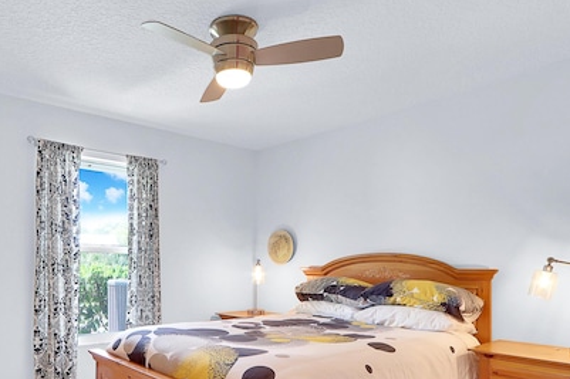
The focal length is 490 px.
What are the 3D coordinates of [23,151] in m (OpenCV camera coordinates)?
(-2.22, -0.33, 3.98)

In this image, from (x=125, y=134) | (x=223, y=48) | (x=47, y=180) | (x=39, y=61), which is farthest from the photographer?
(x=125, y=134)

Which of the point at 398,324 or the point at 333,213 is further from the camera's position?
the point at 333,213

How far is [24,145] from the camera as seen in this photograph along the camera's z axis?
400cm

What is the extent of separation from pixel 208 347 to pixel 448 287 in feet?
6.46

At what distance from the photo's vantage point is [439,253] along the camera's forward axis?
4273 mm

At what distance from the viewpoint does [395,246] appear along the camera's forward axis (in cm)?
458

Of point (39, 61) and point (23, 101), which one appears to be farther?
point (23, 101)

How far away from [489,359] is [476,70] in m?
2.02

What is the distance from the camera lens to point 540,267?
3.69 meters

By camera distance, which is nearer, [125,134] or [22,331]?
[22,331]

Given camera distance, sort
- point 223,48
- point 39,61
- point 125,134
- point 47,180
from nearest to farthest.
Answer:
1. point 223,48
2. point 39,61
3. point 47,180
4. point 125,134

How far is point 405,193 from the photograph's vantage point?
457cm

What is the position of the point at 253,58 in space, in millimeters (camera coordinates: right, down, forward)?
(-182, -718, 2789)

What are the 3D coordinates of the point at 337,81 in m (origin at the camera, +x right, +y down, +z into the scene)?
(0.38, -0.81, 3.90)

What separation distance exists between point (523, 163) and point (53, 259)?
378 centimetres

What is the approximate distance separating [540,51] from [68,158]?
12.0 feet

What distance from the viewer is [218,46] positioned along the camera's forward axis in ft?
9.17

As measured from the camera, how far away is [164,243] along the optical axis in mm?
4927

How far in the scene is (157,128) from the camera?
5006mm

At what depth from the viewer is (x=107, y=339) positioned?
444 centimetres

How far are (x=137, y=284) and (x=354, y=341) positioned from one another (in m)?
2.39

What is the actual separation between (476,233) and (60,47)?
3.34m
